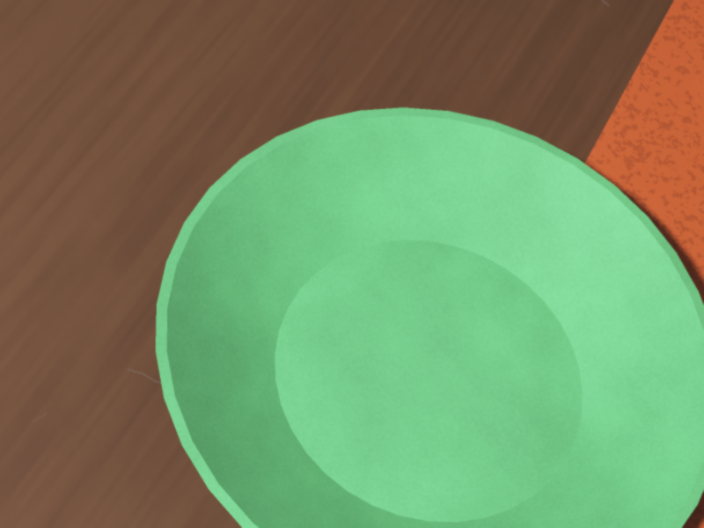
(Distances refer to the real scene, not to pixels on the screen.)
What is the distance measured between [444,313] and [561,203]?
52mm

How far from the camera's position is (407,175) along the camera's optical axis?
1.590 feet

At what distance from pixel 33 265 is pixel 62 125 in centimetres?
5.2

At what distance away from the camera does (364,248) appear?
0.479m

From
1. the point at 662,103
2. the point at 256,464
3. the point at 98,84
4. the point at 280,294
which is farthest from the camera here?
the point at 662,103

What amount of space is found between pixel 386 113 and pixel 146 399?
116 millimetres

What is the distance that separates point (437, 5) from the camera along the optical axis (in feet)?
1.786

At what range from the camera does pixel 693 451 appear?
1.453 ft

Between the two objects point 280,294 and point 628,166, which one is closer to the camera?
point 280,294

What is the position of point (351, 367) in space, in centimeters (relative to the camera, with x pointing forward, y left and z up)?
(45.7, 0.0, -3.0)

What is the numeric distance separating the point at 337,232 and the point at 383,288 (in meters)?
0.022

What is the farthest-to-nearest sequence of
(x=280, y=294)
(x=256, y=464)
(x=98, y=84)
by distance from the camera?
1. (x=98, y=84)
2. (x=280, y=294)
3. (x=256, y=464)

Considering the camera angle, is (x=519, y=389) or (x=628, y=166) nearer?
(x=519, y=389)

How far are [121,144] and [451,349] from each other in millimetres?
122

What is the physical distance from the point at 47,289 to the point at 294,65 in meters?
0.118

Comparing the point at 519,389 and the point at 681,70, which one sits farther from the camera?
the point at 681,70

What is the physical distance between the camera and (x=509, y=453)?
0.452m

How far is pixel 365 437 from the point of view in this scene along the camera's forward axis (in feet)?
1.462

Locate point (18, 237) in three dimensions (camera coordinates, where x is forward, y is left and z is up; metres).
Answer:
(0.465, 0.100, 0.008)

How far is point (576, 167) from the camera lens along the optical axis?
486 mm

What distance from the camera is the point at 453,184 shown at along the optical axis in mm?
487

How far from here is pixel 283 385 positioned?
0.450 meters

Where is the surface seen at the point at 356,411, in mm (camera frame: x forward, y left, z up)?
(450, -1, -43)
